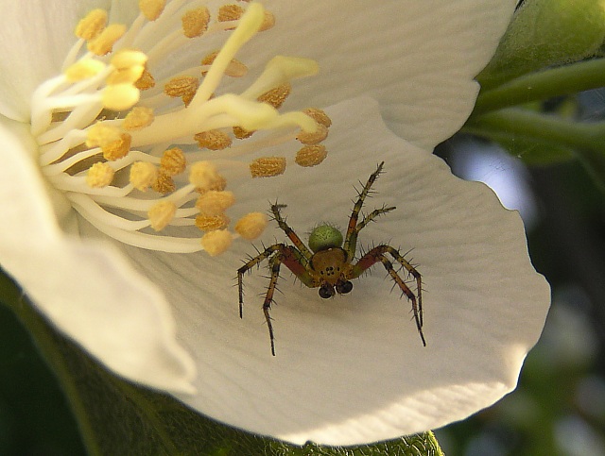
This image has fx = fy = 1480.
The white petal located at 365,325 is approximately 0.6 inches in width.
